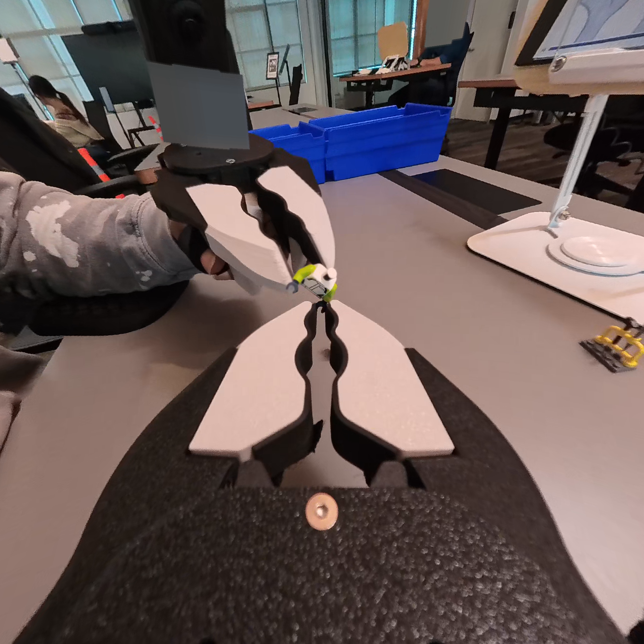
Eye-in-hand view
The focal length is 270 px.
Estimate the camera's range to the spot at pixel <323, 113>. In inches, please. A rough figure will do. 44
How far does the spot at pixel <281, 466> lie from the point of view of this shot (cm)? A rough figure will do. 7
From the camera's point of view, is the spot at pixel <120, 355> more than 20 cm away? Yes.
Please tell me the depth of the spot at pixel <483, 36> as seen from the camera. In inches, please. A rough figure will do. 154
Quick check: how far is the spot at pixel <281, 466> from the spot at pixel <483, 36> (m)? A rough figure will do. 6.14
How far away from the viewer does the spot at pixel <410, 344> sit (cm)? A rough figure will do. 25
